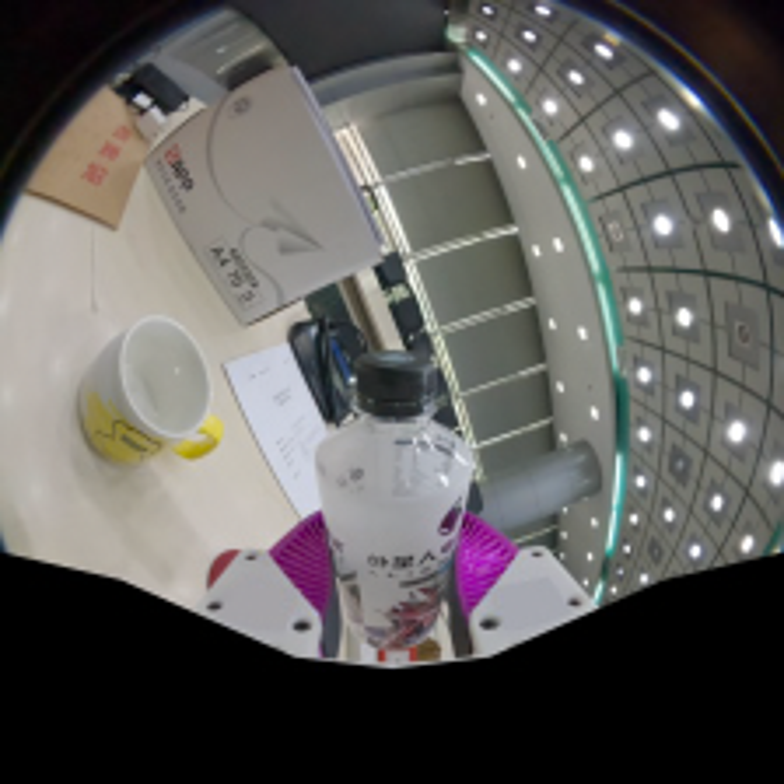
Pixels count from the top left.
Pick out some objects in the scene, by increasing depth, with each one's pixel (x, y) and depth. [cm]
- white paper box: [260, 190], 26.5 cm
- white paper sheet: [271, 390], 42.2 cm

